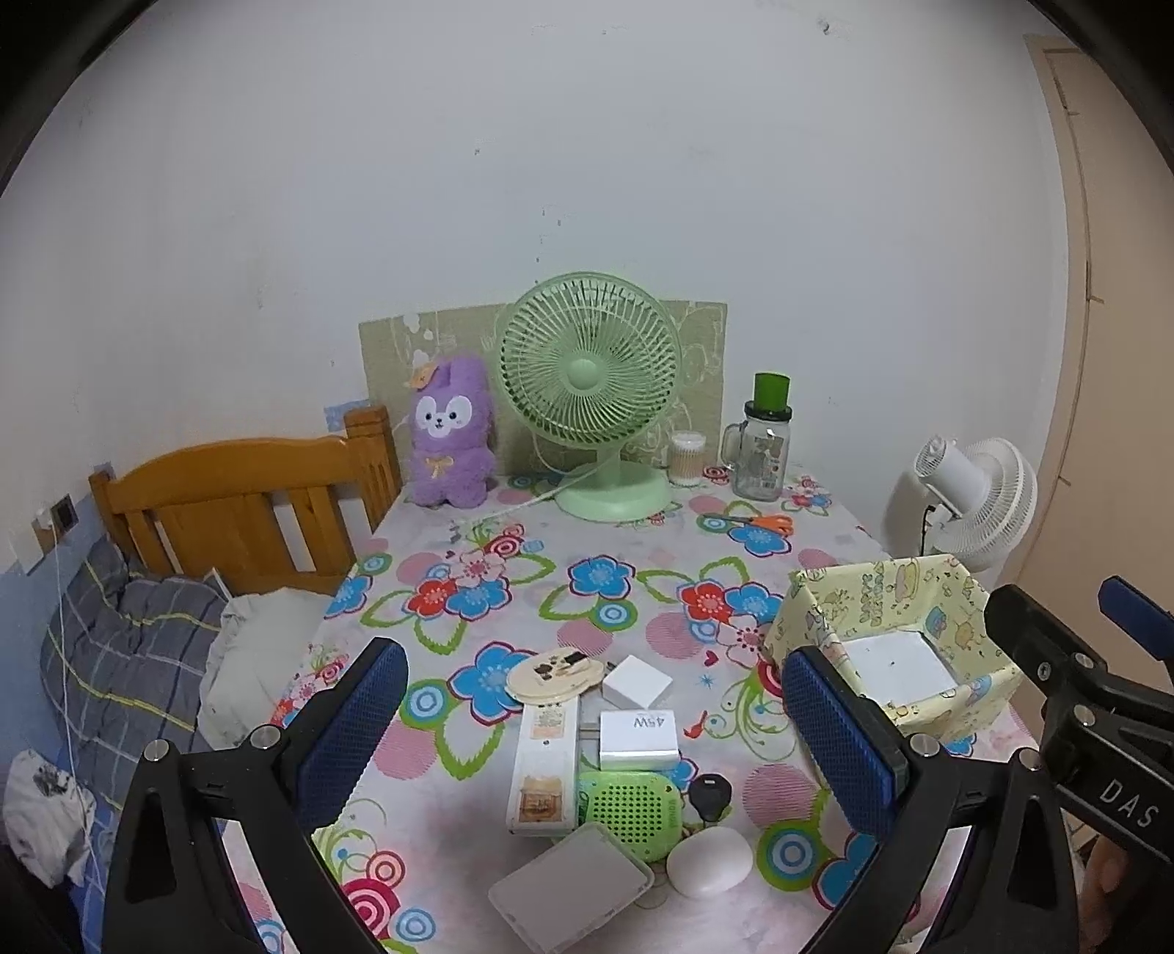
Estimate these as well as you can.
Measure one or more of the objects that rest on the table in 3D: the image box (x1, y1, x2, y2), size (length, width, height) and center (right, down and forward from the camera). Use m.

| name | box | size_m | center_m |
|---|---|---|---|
| white power adapter | [599, 710, 680, 771] | [0.053, 0.040, 0.026] | [0.037, 0.193, 0.284] |

